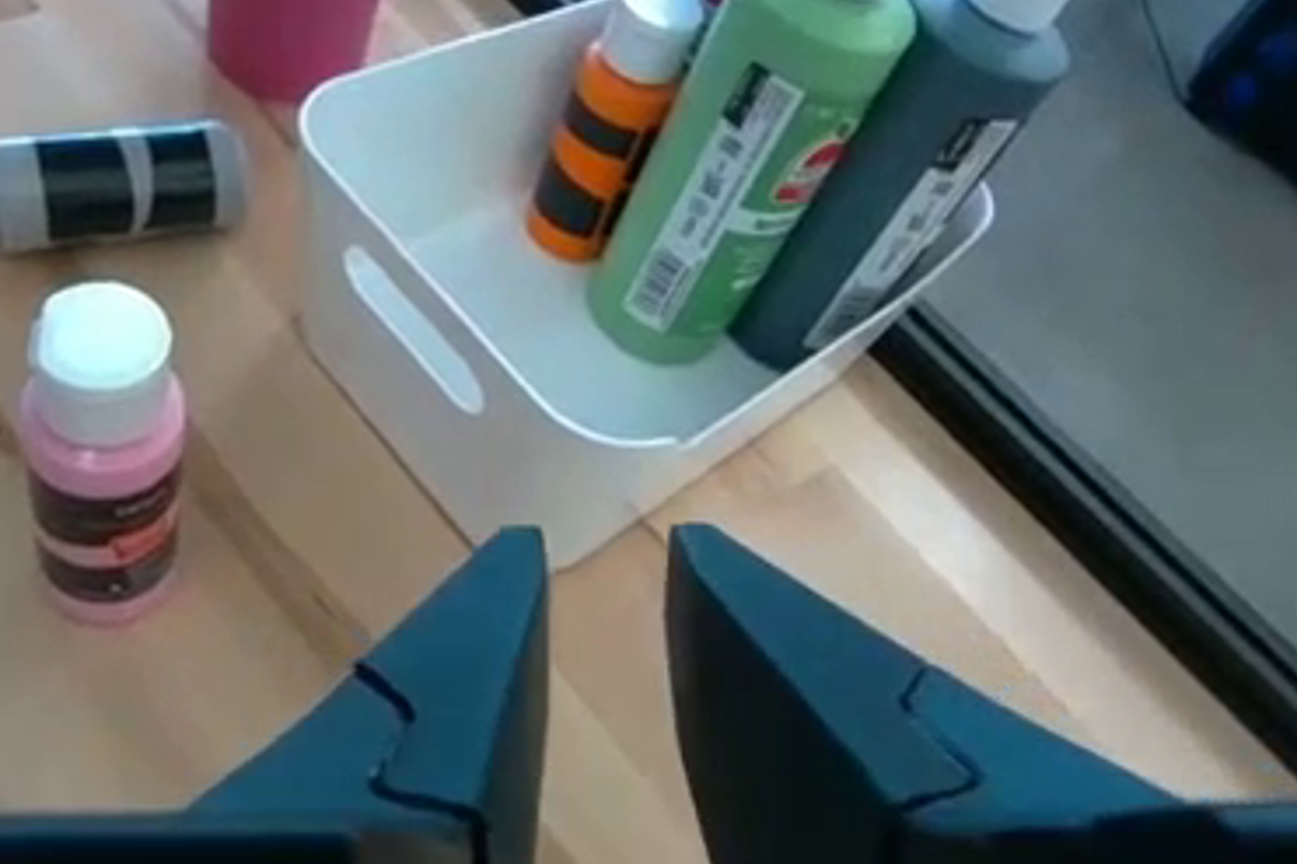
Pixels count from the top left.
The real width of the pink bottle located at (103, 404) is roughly 3.1 cm.
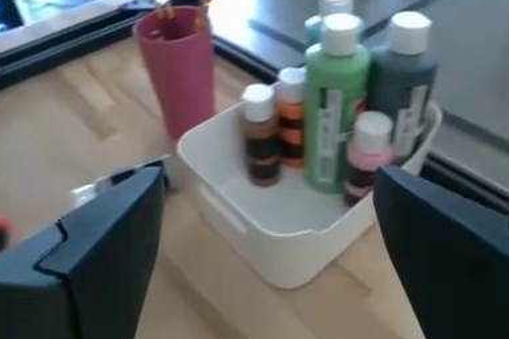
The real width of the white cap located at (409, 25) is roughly 2.7 cm.
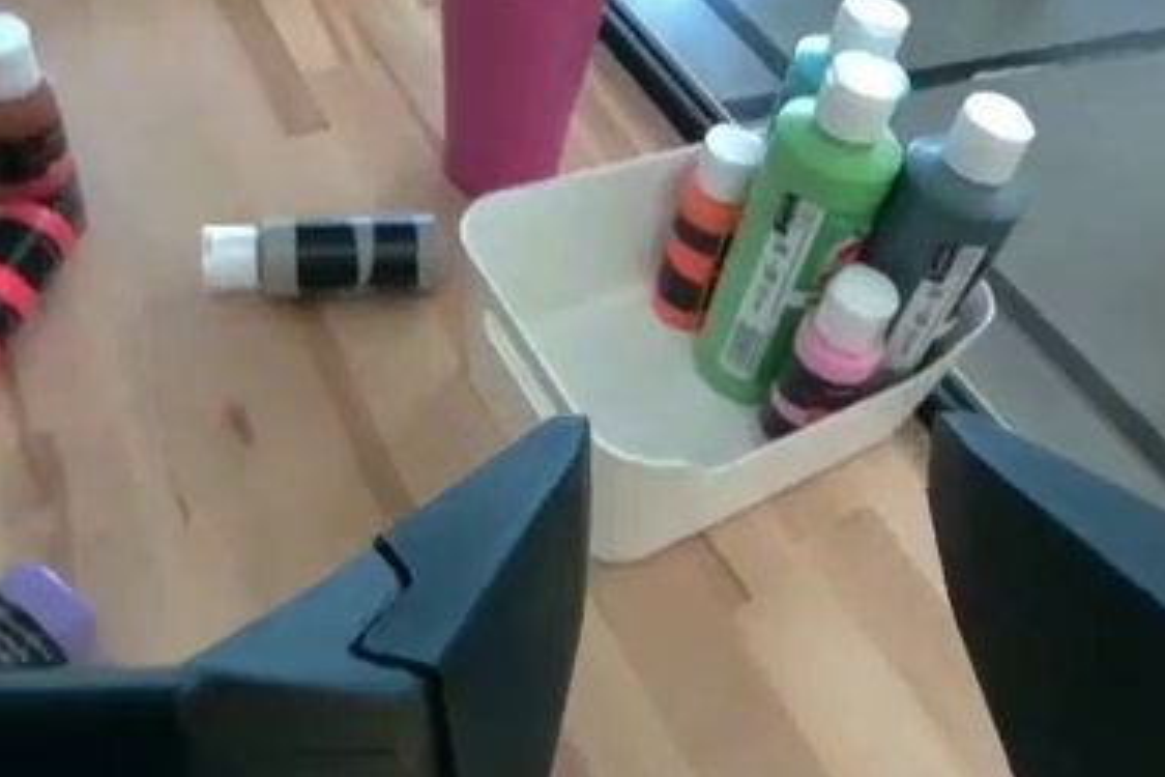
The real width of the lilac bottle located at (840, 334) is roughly 3.2 cm.
